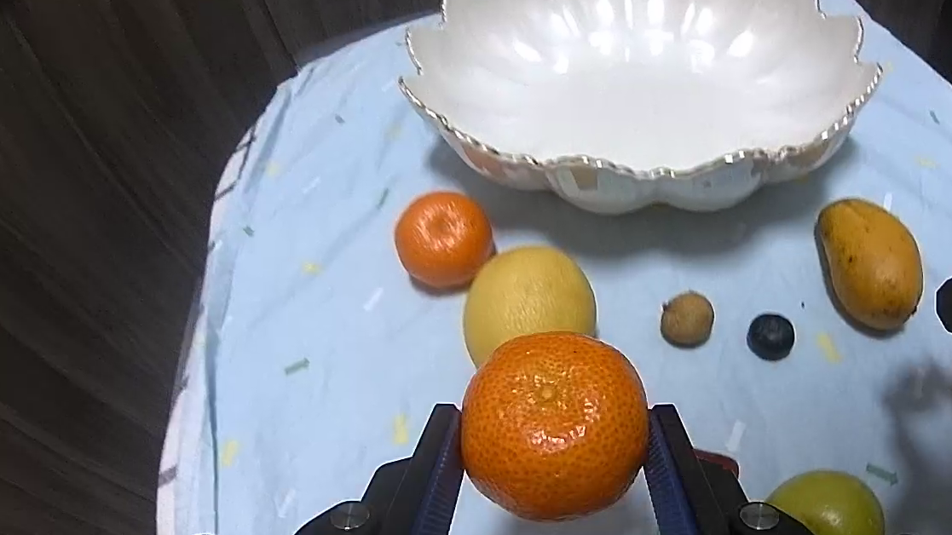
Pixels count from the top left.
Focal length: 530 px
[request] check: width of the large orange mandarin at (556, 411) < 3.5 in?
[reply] Yes
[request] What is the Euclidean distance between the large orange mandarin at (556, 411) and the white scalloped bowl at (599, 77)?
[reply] 12.0 in
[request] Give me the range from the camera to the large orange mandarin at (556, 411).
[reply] 4.1 in
